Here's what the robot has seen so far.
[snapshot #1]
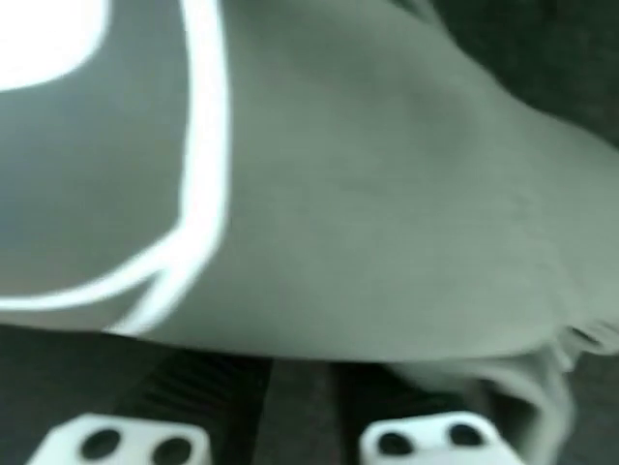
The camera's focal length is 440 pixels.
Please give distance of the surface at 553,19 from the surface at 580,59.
1.2 centimeters
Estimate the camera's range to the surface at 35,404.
15.1 centimeters
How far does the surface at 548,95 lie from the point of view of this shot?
10.7 centimeters
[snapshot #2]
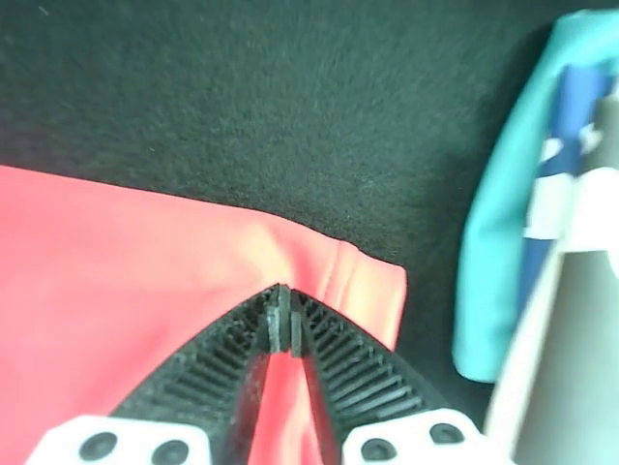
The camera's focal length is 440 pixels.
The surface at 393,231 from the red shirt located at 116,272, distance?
10.7 centimeters
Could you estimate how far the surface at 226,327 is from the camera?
10.8 centimeters
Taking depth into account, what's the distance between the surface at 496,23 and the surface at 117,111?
14.8 centimeters
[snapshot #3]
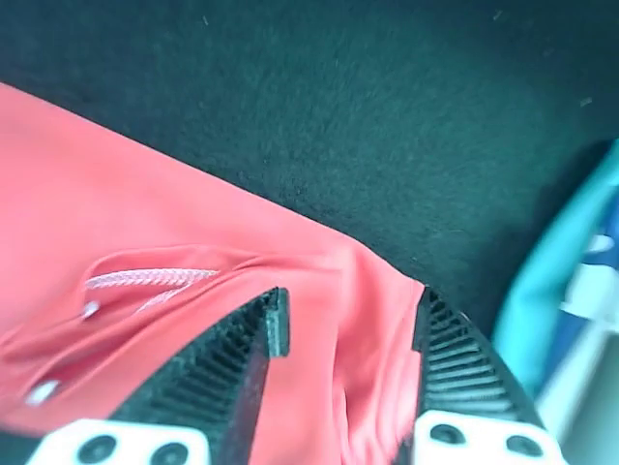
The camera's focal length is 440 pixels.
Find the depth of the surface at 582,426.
15.5 centimeters
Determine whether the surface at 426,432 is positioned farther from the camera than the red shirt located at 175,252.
Nope
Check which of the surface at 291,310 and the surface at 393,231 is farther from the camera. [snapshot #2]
The surface at 393,231
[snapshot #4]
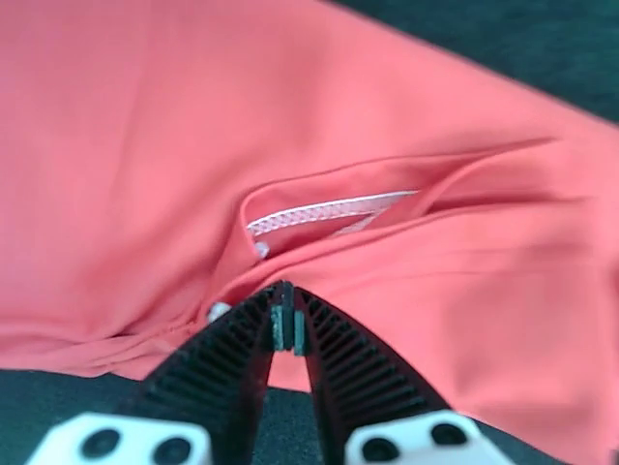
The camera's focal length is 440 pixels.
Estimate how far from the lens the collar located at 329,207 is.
14.2 centimeters
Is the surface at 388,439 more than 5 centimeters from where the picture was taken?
Yep
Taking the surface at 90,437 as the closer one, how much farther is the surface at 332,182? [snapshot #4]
6.6 centimeters
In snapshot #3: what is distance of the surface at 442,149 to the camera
19.7 centimeters
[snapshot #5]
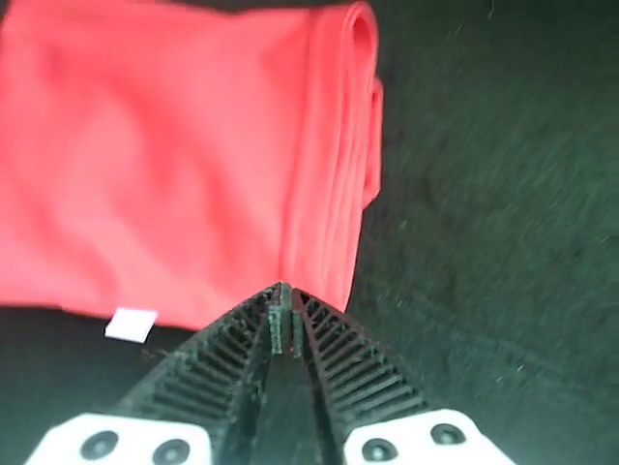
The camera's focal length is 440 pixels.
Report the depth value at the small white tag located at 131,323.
21.3 centimeters
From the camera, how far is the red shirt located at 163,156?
21.5 centimeters
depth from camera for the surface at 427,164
20.9 centimeters
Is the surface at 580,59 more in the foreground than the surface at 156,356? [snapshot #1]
Yep
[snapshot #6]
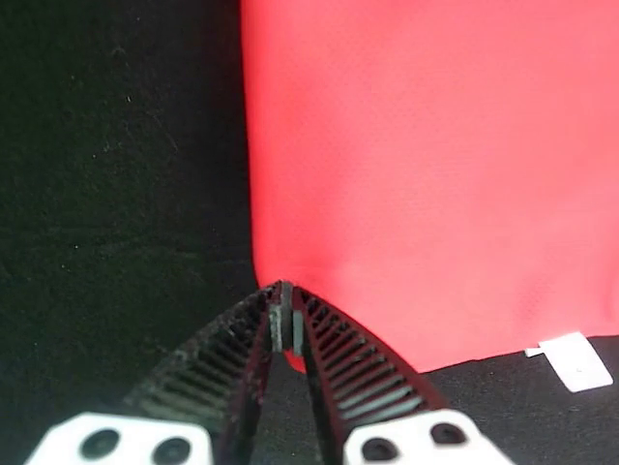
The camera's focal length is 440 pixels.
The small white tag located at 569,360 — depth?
21.7 centimeters
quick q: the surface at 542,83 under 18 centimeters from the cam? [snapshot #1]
Yep
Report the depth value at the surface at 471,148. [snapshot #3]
19.8 centimeters
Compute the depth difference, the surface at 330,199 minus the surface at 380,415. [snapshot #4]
6.1 centimeters
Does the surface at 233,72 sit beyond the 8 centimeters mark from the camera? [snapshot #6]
Yep
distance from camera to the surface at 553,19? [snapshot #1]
10.1 centimeters
